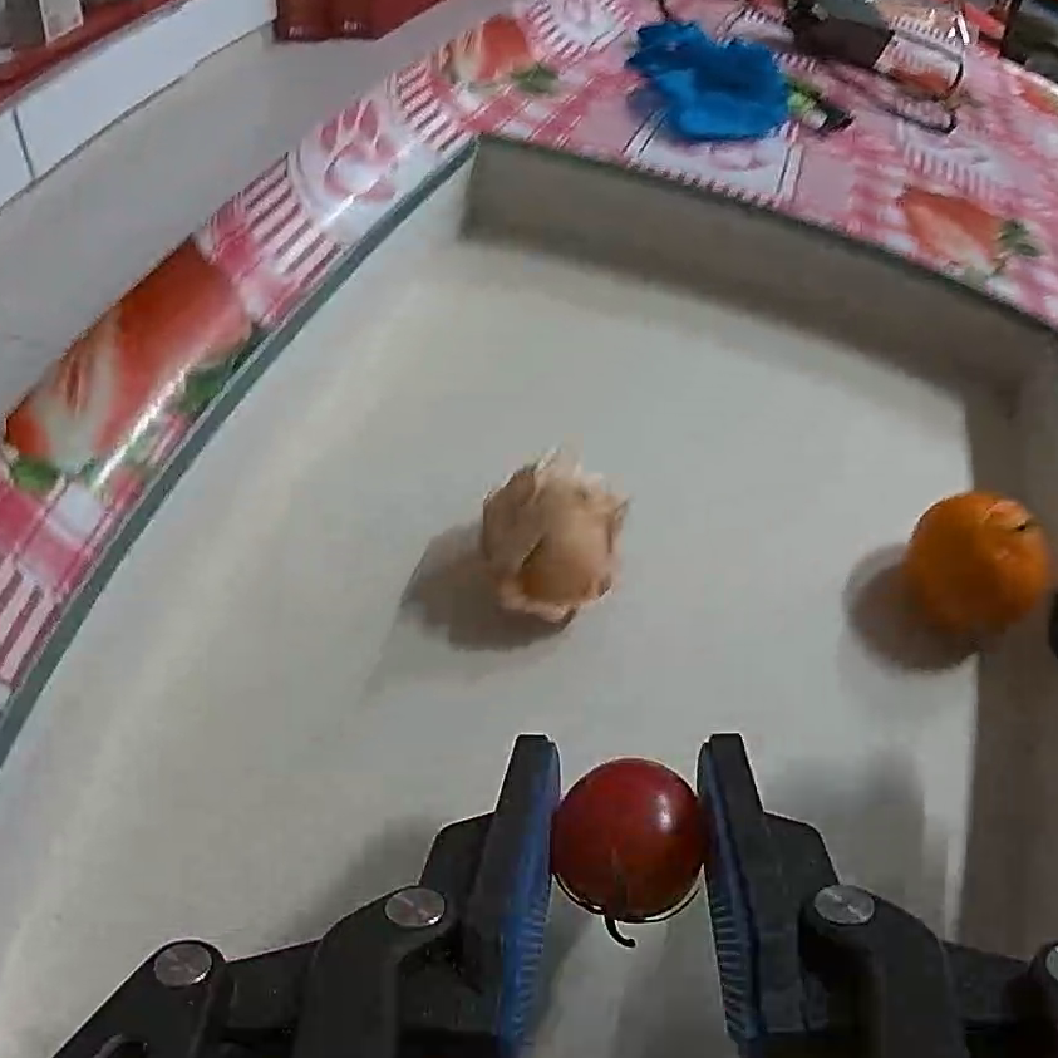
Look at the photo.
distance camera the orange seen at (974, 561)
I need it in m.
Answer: about 0.169 m
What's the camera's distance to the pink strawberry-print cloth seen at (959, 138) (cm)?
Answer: about 39.5 cm
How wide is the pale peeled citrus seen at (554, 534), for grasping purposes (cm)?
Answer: about 3.0 cm
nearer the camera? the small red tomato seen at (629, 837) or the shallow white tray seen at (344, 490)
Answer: the small red tomato
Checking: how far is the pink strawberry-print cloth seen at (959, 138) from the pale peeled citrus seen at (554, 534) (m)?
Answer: about 0.419 m
